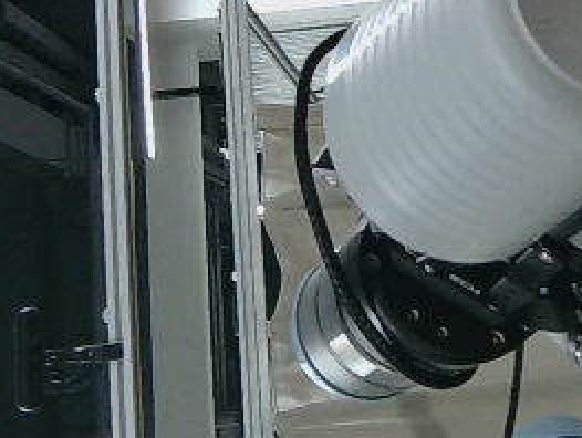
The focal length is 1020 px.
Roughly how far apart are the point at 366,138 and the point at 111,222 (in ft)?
3.428

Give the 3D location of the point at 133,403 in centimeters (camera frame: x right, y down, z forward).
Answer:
(-18.9, 22.4, 132.6)

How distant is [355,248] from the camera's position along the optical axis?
0.464 meters

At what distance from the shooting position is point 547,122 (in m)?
0.282

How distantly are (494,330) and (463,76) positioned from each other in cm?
17.9

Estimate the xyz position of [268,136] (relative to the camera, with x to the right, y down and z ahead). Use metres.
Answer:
(-0.041, -0.158, 1.958)

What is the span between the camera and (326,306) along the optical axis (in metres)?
0.499

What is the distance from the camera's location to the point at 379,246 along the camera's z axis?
451mm

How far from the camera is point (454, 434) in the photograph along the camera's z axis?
6.197ft

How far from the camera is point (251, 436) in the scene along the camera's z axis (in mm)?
1898

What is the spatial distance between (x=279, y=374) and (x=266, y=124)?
46.3 cm

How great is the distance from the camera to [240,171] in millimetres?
1932

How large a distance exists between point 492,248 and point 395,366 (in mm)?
129

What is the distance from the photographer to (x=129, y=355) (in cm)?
132.6

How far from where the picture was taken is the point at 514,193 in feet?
1.032

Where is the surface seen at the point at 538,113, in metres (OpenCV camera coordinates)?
(0.069, -0.029, 0.280)

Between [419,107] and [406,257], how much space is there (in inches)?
5.40
